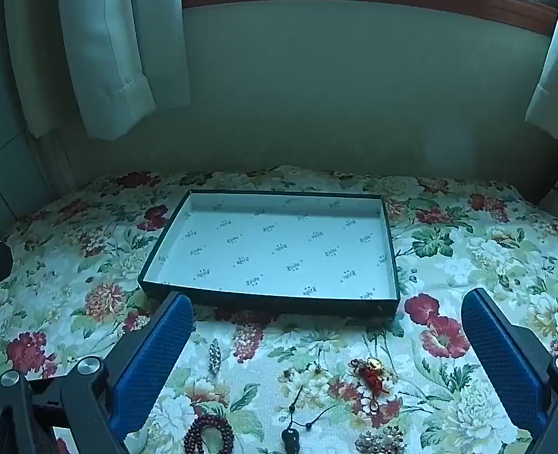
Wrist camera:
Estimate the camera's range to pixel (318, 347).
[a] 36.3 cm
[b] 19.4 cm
a
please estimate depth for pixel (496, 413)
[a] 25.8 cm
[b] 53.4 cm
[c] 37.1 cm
a
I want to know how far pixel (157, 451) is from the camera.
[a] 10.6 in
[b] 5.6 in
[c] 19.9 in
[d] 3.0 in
a
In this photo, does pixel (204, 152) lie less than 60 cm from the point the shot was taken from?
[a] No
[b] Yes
a
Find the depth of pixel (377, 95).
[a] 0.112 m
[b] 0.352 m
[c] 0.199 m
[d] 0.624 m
d
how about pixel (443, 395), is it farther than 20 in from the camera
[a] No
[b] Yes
a
